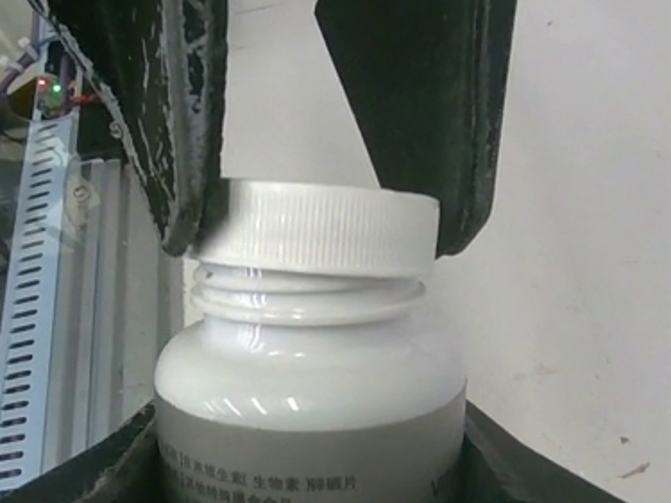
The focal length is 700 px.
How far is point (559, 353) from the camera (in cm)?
37.8
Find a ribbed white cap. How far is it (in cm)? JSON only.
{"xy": [285, 226], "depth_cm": 9.4}
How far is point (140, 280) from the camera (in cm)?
45.3
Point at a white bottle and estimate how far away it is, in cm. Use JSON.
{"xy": [312, 398], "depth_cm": 9.5}
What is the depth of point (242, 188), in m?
0.096
